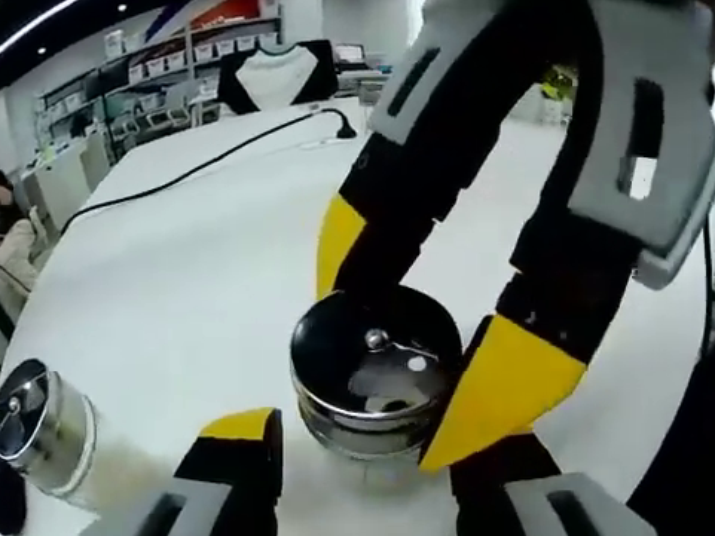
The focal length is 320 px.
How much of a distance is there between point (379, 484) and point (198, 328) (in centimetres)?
15.0

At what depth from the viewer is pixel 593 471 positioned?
9.7cm

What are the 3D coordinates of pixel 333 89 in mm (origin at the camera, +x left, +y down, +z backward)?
(94, -671, -1040)

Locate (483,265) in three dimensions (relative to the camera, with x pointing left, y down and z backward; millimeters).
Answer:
(-99, -3, -232)

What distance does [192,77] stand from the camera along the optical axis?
3549 mm

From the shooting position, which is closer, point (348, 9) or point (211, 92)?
point (211, 92)

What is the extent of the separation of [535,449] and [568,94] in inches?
41.07

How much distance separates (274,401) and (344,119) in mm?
502

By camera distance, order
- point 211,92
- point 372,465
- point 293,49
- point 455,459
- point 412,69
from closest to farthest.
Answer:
point 455,459, point 412,69, point 372,465, point 293,49, point 211,92

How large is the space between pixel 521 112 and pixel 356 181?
0.94 metres

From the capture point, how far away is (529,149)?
51.0cm

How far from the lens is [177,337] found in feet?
0.60

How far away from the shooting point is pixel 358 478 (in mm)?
116

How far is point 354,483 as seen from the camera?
0.376ft

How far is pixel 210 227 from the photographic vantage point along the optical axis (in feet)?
0.98

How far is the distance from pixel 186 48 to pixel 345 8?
2635 mm

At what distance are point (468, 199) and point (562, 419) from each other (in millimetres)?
254

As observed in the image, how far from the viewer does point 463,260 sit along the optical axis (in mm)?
237

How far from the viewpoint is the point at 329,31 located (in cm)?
403.4

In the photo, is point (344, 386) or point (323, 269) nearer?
point (344, 386)

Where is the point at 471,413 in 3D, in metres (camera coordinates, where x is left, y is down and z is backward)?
(-0.022, 0.029, -0.054)

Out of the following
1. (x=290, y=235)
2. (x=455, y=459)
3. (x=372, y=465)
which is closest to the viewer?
(x=455, y=459)
